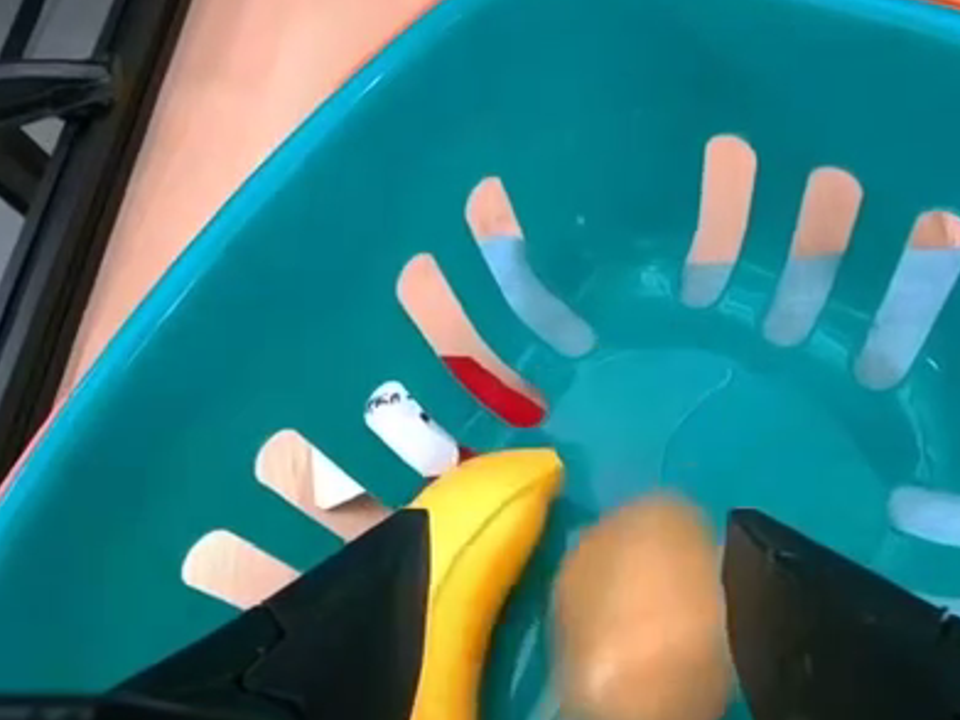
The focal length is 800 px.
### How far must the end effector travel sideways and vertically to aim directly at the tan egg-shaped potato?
0.8 in right / 1.9 in down

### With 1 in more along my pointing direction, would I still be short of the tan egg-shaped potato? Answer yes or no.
Yes

